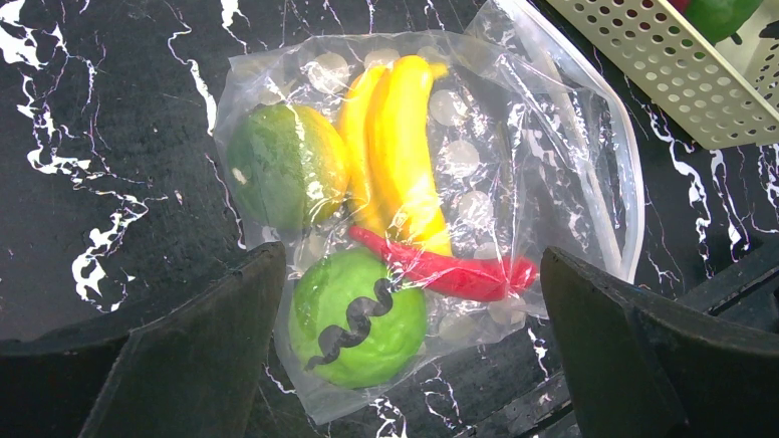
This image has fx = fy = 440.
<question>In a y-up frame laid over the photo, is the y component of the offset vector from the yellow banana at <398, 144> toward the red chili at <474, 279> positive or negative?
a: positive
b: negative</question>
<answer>b</answer>
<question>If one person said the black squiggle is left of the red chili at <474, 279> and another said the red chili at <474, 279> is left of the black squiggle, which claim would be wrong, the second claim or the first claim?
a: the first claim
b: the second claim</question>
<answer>b</answer>
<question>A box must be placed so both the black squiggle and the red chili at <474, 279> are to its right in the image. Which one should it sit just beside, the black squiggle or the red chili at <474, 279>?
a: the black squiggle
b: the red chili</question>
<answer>a</answer>
